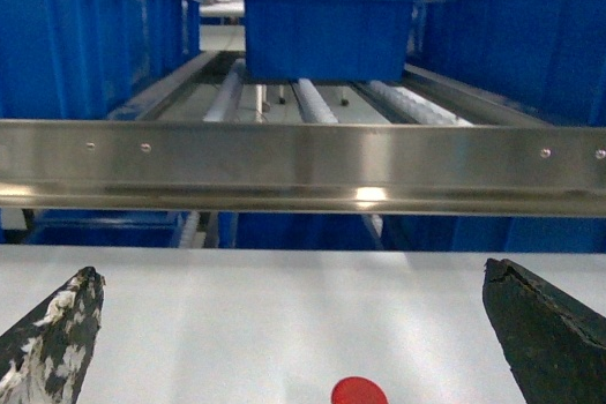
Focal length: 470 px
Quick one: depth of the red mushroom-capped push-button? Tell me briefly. Roughly 30.9 cm.
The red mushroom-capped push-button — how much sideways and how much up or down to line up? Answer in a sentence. Shift it 6.0 cm right and 21.8 cm down.
